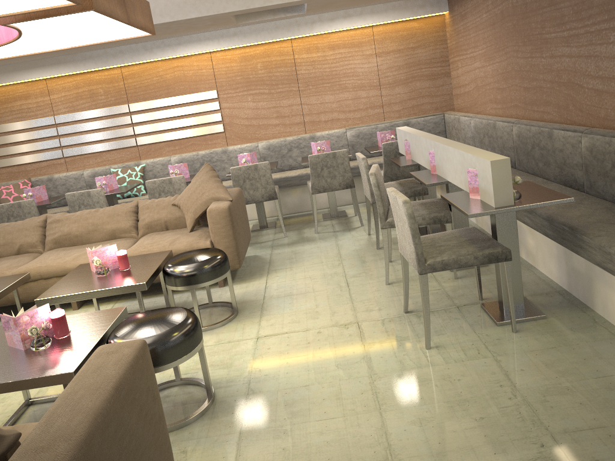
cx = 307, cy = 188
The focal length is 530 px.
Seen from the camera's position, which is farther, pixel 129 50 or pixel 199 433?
pixel 129 50

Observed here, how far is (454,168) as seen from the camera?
3.17 m

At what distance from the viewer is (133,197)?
20.3ft

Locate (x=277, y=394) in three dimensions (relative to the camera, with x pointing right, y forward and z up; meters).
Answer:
(-0.14, 2.46, -0.95)

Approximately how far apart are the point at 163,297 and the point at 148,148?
9.46 ft

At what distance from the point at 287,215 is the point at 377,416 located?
400cm

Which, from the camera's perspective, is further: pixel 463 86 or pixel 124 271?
pixel 463 86

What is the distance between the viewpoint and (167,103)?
6333mm

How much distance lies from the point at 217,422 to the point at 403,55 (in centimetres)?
500

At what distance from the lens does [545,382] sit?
87.6 inches

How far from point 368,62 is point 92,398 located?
545 centimetres

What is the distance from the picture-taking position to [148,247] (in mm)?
3981

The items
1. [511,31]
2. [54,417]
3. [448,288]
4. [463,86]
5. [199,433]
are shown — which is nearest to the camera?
[54,417]

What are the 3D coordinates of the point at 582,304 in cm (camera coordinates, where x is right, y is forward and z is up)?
(148, 285, -62)

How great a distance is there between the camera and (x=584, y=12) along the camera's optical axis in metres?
3.30

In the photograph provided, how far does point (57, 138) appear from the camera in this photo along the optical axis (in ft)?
21.0

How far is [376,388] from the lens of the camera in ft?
7.79

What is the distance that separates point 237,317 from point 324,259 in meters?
1.09

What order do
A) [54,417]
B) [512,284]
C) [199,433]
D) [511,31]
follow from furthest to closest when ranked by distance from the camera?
[511,31] → [512,284] → [199,433] → [54,417]

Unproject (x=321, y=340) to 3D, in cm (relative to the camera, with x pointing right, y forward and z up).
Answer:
(8, 291, -83)

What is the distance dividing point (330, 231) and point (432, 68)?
2546 mm

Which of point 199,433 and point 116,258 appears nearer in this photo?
point 199,433

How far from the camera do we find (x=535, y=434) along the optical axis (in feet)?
6.32
